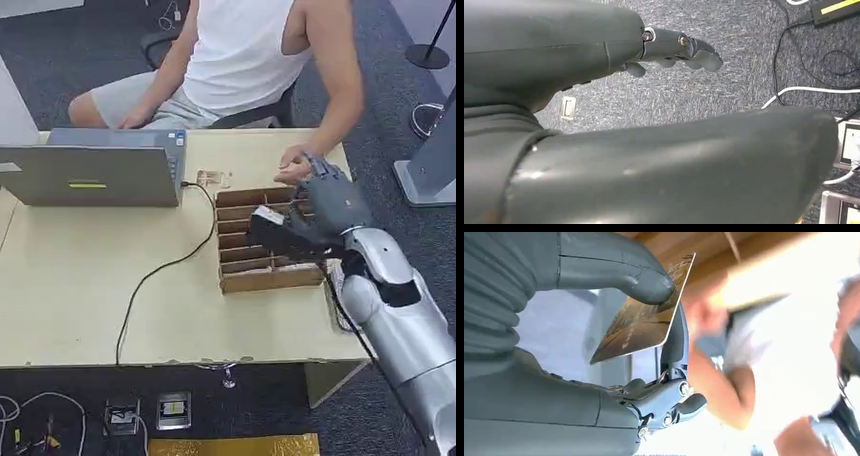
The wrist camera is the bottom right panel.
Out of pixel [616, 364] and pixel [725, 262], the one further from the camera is pixel [616, 364].
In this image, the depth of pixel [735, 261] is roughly 21.4cm.
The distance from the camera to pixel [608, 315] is 138.0cm.
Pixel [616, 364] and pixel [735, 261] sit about 119.7cm from each other.
